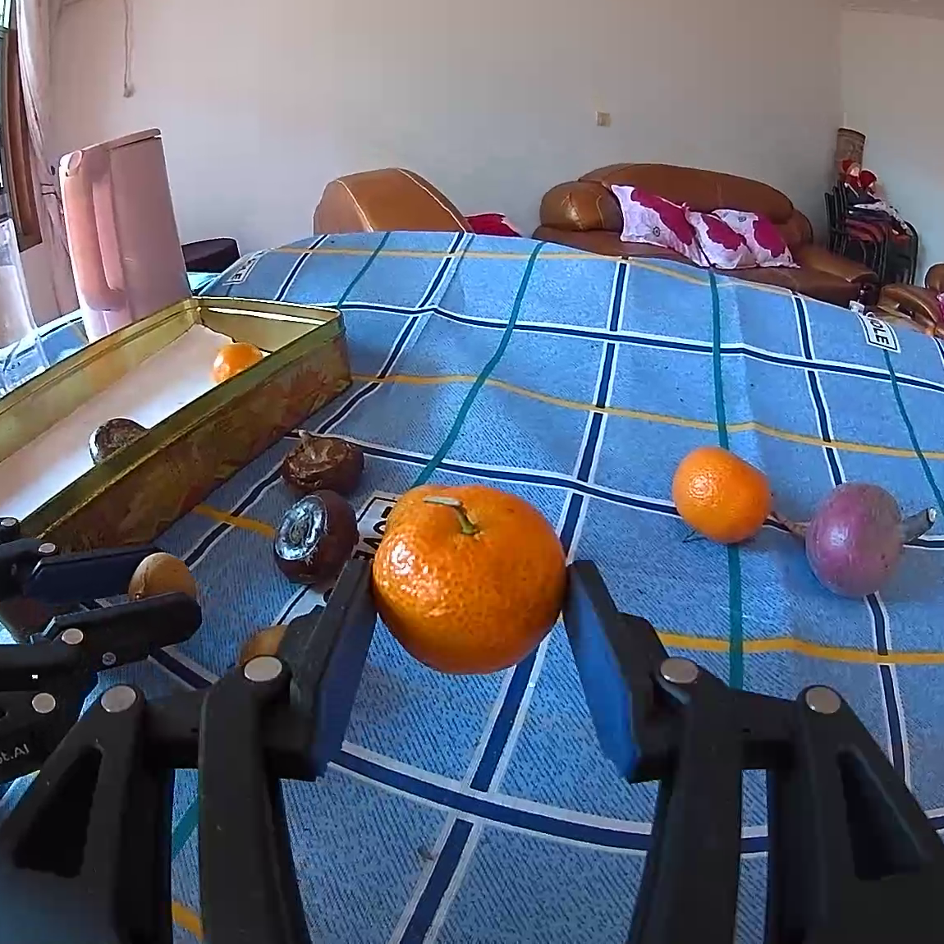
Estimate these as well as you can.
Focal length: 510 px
Give an estimate of the distance between the dark fruit at (317, 538) and the large orange at (467, 564). Answer in centimeters. Tell me briefly.
~10.3 centimeters
Width across the large orange at (467, 564), please. Answer in centimeters. Answer in a sentence.
That'd be about 4.2 centimeters.
For this image, determine the depth of the dark fruit at (317, 538). Answer in centimeters. Tell me briefly.
Roughly 18.5 centimeters.
